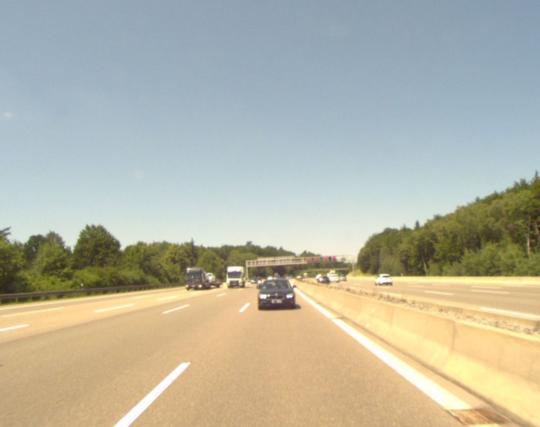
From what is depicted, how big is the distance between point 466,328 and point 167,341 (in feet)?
24.6

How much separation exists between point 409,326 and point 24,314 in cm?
2086

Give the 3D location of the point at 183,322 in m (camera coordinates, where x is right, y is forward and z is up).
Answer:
(-3.28, 16.21, -4.16)

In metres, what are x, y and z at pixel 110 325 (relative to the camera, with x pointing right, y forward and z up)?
(-5.90, 15.83, -4.18)

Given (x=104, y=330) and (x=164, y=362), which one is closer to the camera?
(x=164, y=362)

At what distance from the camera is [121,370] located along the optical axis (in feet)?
25.8

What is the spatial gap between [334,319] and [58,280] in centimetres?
4345

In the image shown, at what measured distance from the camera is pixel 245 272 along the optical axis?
66.1 m

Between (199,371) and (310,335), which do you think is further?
(310,335)

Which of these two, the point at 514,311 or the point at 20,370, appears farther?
the point at 514,311

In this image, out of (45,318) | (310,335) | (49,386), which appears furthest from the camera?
(45,318)

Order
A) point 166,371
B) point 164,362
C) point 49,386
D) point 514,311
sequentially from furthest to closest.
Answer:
point 514,311, point 164,362, point 166,371, point 49,386

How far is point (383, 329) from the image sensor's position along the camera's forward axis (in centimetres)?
1005

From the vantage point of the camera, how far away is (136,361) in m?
8.71

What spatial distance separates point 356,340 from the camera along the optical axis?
10.6 meters

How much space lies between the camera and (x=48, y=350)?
10.6m

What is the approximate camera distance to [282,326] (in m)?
13.9

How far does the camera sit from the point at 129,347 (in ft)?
34.2

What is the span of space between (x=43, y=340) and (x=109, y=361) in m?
4.67

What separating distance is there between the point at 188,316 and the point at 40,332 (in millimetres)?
6105

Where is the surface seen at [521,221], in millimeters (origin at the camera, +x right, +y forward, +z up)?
(44605, 78638, -1940)

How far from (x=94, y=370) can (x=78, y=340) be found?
468cm

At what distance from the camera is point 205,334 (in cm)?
1254
